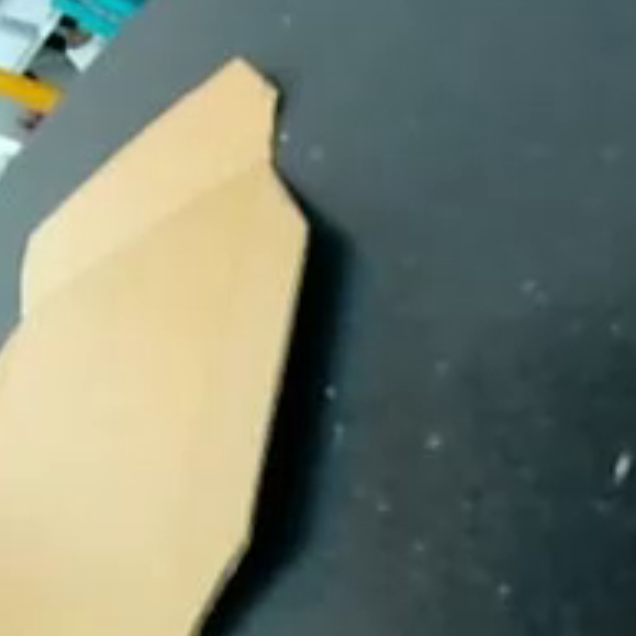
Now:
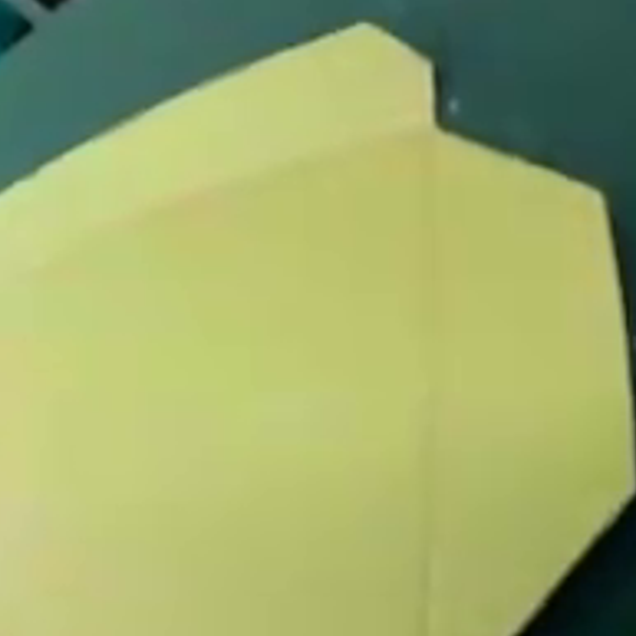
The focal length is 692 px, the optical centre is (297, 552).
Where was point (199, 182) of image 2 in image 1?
[138, 225]
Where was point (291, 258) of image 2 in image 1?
[162, 305]
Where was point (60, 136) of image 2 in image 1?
[93, 162]
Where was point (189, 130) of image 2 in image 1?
[139, 172]
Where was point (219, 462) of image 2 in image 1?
[101, 482]
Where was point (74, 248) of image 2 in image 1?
[74, 279]
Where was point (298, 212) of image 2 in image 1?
[174, 259]
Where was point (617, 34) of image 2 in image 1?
[430, 20]
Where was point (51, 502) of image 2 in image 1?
[34, 499]
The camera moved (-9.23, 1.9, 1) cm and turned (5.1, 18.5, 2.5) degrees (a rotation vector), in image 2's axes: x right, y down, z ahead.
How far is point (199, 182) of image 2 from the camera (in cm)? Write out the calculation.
Same point in image 1: (138, 225)
Lens distortion: too large to triangulate
Estimated depth ≈ 17.6 cm
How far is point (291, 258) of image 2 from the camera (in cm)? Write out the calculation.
Same point in image 1: (162, 305)
Lens distortion: too large to triangulate
Estimated depth ≈ 15.0 cm
